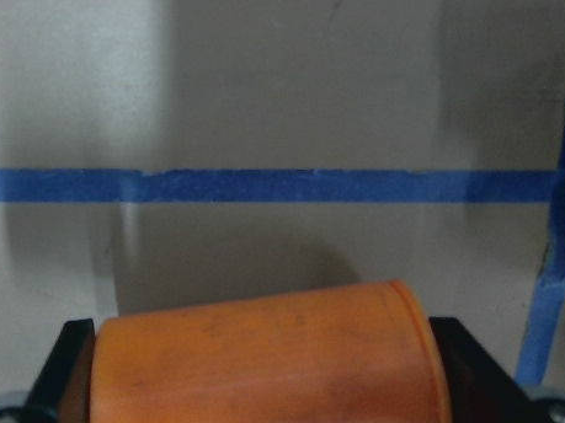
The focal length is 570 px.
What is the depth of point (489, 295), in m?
0.172
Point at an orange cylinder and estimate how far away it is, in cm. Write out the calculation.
Position in the image: (339, 354)
Edge pixels: (95, 352), (437, 352)
Size in pixels = 437 - 95 = 342 px
Actual size ≈ 7.8 cm
Distance from the camera = focal length × actual size / size in pixels = 570 × 7.8 / 342 = 13.0 cm
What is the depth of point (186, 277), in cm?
16.6
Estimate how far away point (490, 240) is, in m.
0.167
